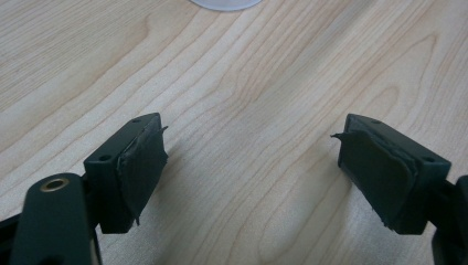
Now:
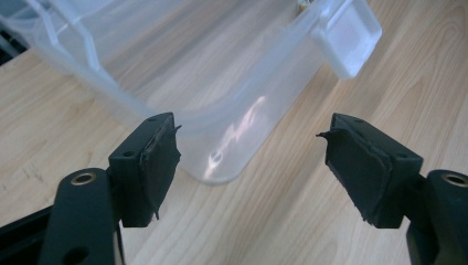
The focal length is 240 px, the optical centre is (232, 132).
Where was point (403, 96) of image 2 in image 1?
out of view
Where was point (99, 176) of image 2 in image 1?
on the gripper
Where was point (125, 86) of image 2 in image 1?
out of view
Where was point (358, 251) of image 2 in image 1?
[427, 99]
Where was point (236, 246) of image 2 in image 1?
[251, 82]
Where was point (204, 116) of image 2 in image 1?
out of view
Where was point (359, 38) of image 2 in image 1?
out of view
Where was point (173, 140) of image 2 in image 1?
on the gripper
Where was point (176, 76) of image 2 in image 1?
out of view
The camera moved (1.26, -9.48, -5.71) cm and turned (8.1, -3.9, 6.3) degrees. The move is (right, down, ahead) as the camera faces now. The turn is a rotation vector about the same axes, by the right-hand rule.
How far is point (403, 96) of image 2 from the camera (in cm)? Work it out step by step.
In image 1: out of view, so can't triangulate
Depth by eye ≈ 23.5 cm
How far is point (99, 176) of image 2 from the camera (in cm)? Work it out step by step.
In image 1: it moves with the camera, so can't triangulate
Depth by eye ≈ 7.2 cm
